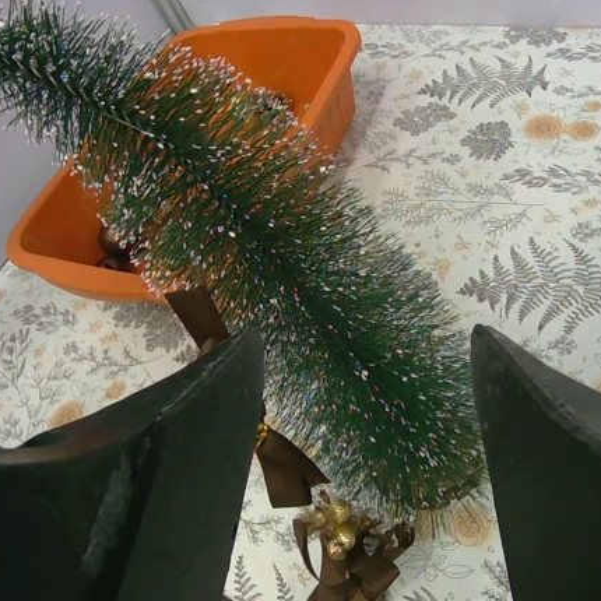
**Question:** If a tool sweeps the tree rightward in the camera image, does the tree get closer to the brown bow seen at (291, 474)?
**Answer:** Yes.

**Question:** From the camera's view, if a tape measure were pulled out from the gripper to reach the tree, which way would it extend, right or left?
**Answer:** Left.

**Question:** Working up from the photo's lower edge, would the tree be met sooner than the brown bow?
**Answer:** No.

